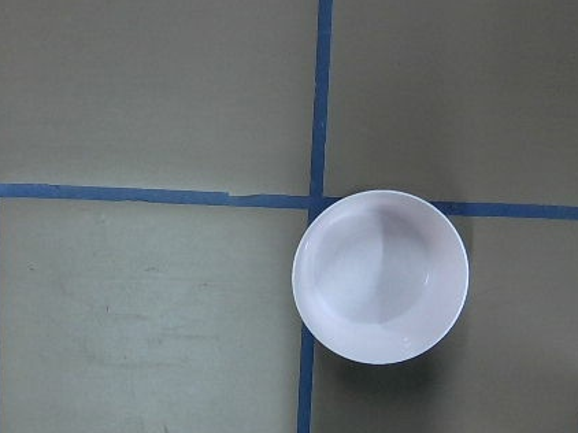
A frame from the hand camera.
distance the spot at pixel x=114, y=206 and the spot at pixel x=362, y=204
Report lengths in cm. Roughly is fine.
It comes to 18 cm.
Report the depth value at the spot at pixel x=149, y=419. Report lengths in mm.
That's 482 mm.
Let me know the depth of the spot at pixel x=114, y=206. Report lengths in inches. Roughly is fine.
Close to 18 in.
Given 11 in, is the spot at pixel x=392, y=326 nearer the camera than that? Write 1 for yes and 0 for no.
0
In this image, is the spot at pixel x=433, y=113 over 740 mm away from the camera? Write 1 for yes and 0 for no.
0
